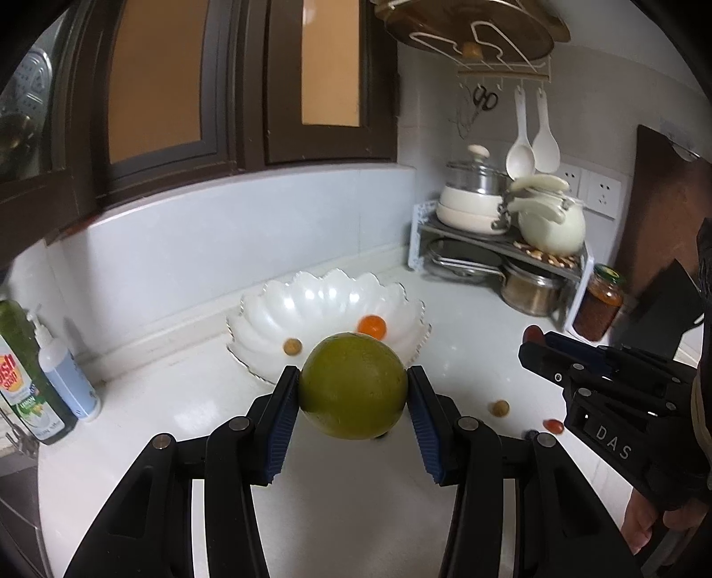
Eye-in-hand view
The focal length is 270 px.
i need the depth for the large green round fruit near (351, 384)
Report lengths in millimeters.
97mm.
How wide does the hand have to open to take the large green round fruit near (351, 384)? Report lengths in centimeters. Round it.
4cm.
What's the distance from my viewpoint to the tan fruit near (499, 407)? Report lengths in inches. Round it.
12in.
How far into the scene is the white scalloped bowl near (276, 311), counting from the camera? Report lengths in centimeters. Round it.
45cm.
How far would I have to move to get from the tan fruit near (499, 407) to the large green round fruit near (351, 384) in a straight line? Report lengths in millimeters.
288mm.
